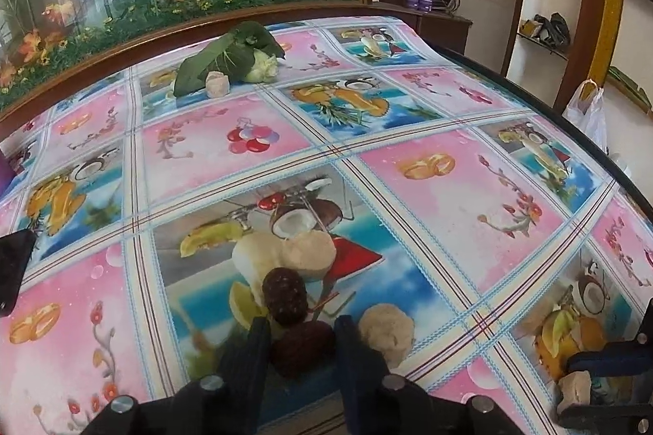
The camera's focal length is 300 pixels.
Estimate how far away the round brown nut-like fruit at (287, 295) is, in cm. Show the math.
Physical size ≈ 1.8 cm
Edges: (264, 301), (305, 291)
Apparent size = √((305 − 264)² + (301 − 291)²) = 42 px
Distance from the camera = focal length × physical size ÷ apparent size = 300 × 1.8 ÷ 42 = 12.9 cm
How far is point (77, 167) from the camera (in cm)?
22.7
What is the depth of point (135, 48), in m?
0.763
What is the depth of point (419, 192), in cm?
18.2
